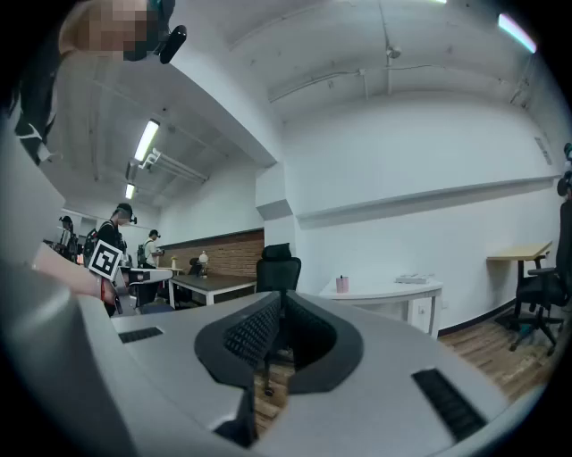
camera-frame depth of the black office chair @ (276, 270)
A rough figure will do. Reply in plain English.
The black office chair @ (276, 270) sits about 1297 mm away.

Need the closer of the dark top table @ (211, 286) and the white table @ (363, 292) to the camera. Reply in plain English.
That's the white table.

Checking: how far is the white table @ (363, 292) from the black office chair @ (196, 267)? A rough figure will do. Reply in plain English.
Looks like 2646 mm.

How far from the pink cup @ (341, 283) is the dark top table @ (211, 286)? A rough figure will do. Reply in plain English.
It comes to 1310 mm.

